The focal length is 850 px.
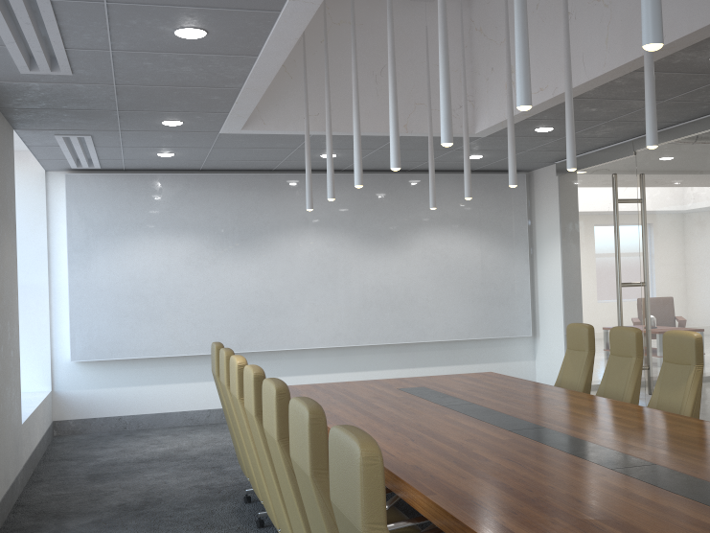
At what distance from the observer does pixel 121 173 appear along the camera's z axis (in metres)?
11.4

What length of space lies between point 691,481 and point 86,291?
8.99 metres

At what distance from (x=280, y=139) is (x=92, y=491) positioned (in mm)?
4150

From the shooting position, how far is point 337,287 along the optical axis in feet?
39.7

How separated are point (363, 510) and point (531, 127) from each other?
741 cm

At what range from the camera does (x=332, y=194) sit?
7673 mm

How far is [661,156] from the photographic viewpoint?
9.68 meters

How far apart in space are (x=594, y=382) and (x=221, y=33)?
25.3ft

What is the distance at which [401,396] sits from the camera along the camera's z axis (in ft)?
23.6

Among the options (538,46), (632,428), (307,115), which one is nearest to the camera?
(632,428)

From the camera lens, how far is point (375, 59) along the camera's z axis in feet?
30.2

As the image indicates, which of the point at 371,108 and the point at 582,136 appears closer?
the point at 371,108

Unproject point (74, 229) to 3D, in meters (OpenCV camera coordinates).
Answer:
(-3.67, -0.48, 11.26)

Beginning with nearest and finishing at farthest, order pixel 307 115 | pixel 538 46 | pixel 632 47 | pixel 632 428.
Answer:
1. pixel 632 428
2. pixel 632 47
3. pixel 538 46
4. pixel 307 115

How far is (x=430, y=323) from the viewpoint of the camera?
12.4m

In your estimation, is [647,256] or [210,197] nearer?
[647,256]

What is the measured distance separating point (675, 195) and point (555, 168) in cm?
296

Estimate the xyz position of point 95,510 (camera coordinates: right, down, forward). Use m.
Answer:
(-2.23, 2.09, 7.36)

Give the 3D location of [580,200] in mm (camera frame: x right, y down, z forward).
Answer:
(3078, -897, 11523)

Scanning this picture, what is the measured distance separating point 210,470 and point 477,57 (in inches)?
207

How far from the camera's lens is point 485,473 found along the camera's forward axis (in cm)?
423

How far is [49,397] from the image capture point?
11.0m

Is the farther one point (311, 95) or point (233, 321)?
point (233, 321)
